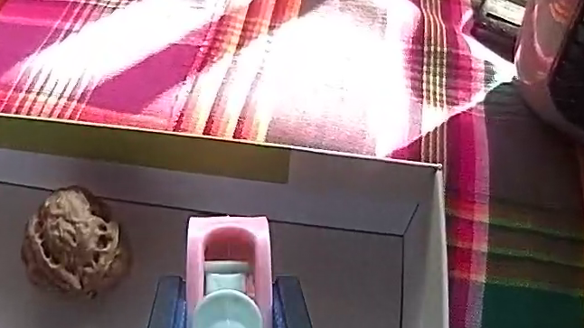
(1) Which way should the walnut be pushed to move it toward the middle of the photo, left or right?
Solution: Right.
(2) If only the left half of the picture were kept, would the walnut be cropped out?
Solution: No.
